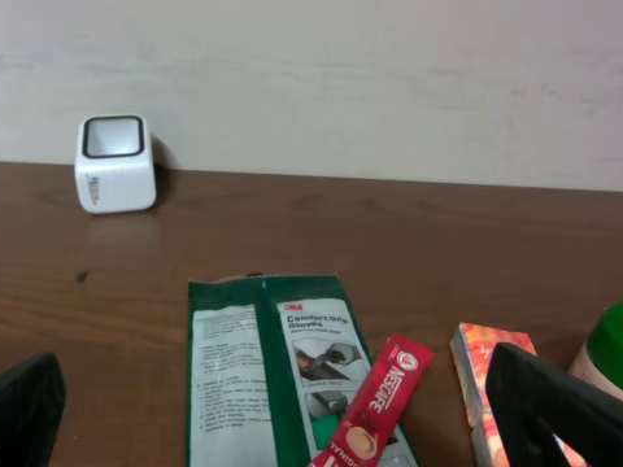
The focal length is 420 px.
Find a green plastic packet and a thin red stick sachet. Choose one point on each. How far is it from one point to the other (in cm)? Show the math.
Green plastic packet: pixel (278, 352), depth ≈ 30.5 cm
Thin red stick sachet: pixel (365, 430), depth ≈ 24.5 cm
Gap in the image plane ≈ 5.7 cm
Depth gap = 30.5 - 24.5 = 6.0 cm
Straight-line distance = sqrt(gap in the image plane^2 + depth gap^2) = sqrt(5.7^2 + 6.0^2) = 8.3 cm
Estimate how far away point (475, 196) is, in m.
0.570
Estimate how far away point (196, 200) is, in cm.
54.2
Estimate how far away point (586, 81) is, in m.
0.517
